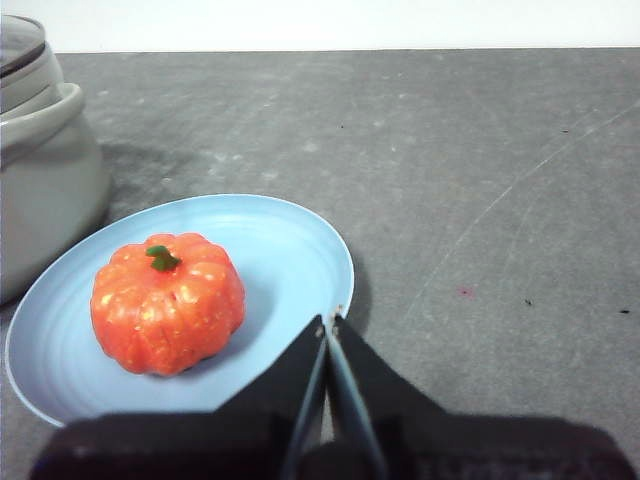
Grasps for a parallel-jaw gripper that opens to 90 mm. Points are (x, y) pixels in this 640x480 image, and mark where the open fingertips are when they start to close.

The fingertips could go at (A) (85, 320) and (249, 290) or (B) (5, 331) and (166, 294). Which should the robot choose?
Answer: A

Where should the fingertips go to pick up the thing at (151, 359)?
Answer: [[79, 333], [245, 265]]

